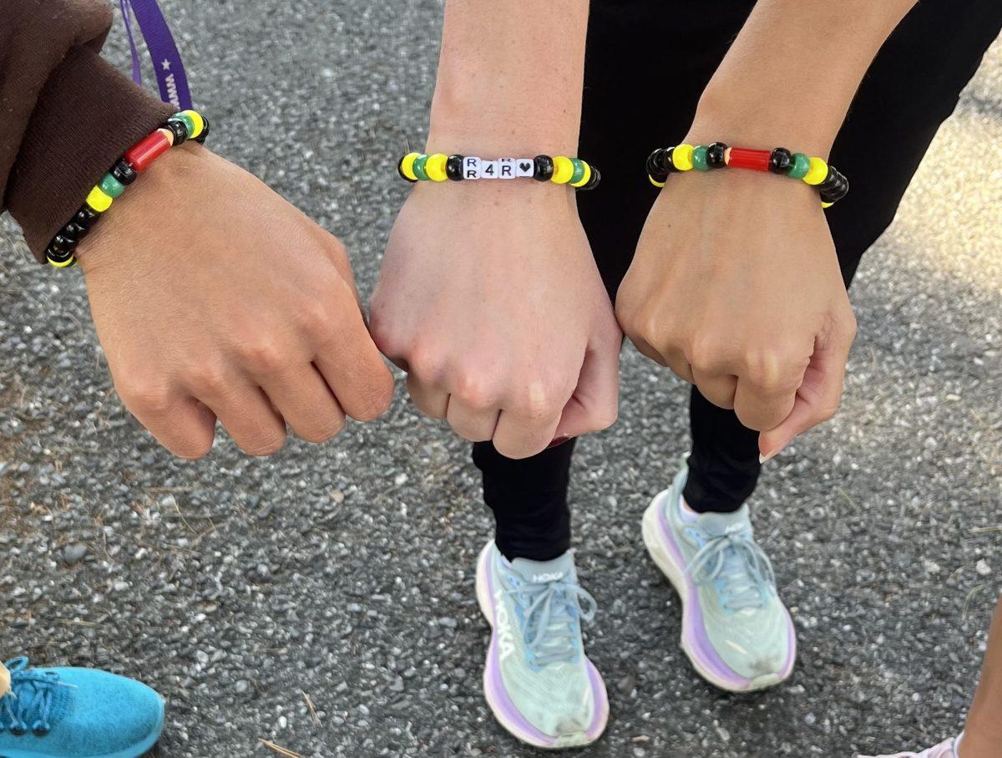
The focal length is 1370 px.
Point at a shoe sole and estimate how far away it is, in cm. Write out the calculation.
Location: (505, 701)
Edges: (477, 558), (571, 747)
Size in pixels = sqrt((571 - 477)**2 + (747 - 558)**2) = 211 px
True size ~ 19.8 cm
Depth = focal length * true size / size in pixels = 1370 * 19.8 / 211 = 128.6 cm
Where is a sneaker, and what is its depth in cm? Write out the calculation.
Location: (721, 592)
Edges: (670, 488), (767, 685)
Size in pixels = sqrt((767 - 670)**2 + (685 - 488)**2) = 220 px
True size ~ 21.3 cm
Depth = focal length * true size / size in pixels = 1370 * 21.3 / 220 = 132.6 cm
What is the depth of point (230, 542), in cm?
142.4
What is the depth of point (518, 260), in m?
0.851
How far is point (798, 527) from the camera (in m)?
1.464
